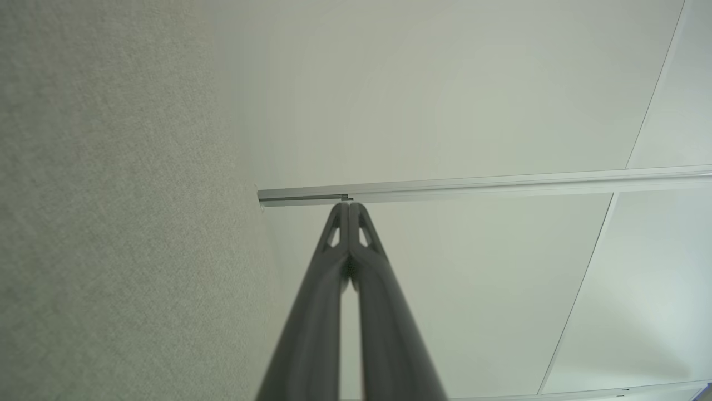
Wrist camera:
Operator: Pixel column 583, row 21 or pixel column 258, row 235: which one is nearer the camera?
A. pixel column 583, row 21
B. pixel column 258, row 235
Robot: B
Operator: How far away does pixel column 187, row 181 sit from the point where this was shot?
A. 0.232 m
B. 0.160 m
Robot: A
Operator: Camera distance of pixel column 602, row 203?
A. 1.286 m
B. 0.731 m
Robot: B
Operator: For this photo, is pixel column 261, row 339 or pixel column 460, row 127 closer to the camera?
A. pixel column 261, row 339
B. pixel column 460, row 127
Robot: A
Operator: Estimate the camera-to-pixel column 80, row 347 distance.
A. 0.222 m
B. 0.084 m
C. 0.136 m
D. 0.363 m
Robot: C
